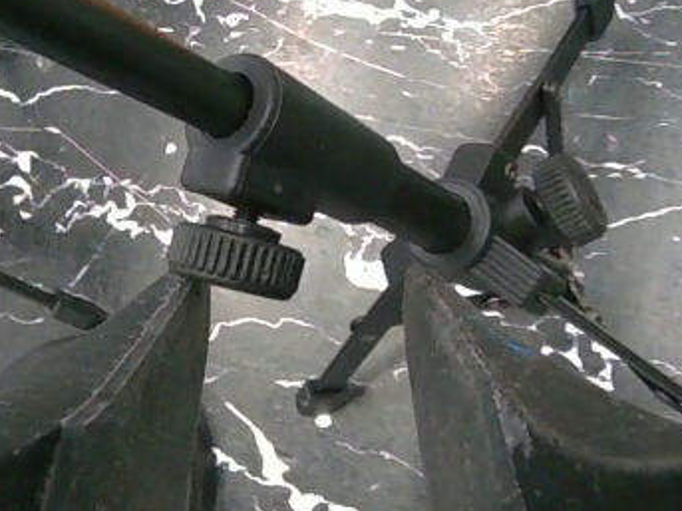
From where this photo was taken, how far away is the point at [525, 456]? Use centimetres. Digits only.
6.6

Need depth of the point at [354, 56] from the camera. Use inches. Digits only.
11.9

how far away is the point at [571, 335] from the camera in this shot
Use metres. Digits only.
0.271

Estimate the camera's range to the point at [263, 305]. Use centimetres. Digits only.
30.4

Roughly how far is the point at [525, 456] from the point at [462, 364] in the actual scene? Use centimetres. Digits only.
2.9

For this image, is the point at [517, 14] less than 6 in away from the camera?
No

